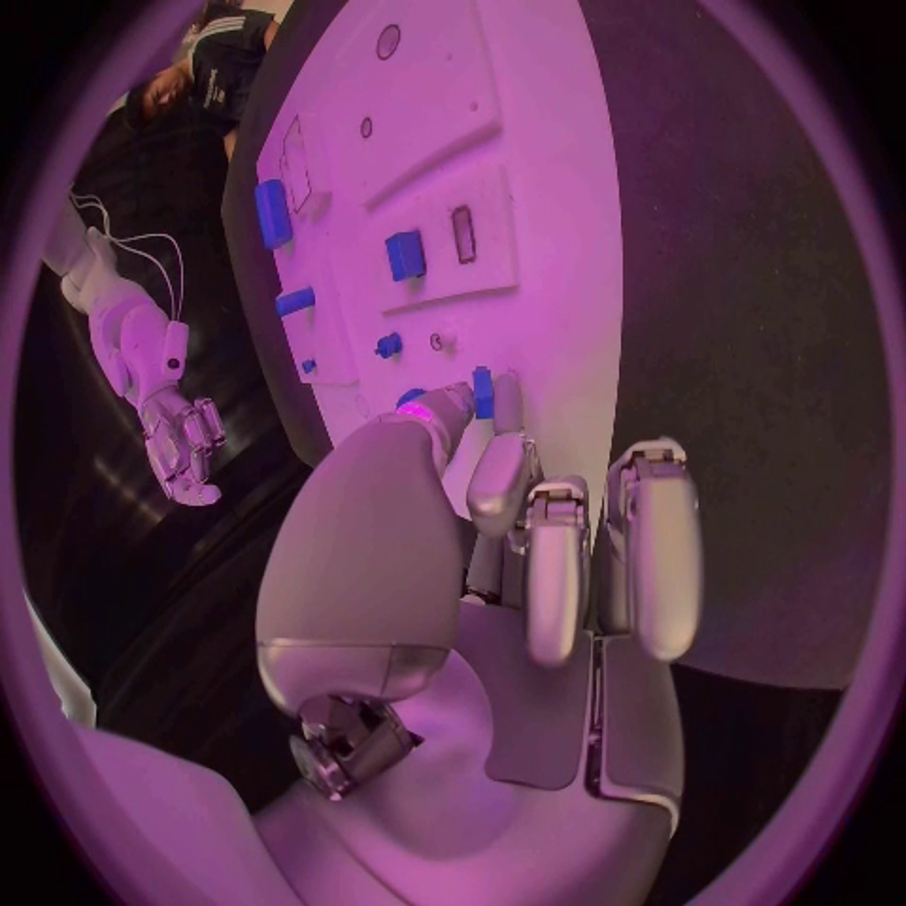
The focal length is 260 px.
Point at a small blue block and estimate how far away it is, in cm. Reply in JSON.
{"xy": [404, 250], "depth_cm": 12.8}
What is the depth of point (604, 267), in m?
0.094
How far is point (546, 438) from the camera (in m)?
0.158
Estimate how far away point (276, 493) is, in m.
0.979
